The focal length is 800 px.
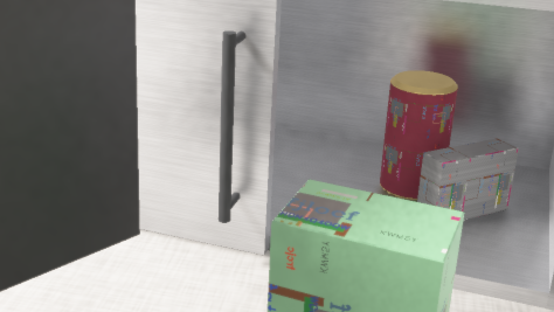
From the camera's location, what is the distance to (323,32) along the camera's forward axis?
36.92 inches

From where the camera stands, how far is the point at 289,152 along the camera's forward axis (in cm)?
93.0

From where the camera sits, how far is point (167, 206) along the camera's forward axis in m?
0.751

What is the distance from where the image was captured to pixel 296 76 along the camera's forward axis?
38.13 inches

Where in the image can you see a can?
(415, 127)

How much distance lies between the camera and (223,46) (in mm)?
634

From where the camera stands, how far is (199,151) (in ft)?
2.356

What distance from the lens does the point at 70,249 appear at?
0.542 m

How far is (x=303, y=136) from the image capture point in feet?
3.210

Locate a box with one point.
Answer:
(469,178)
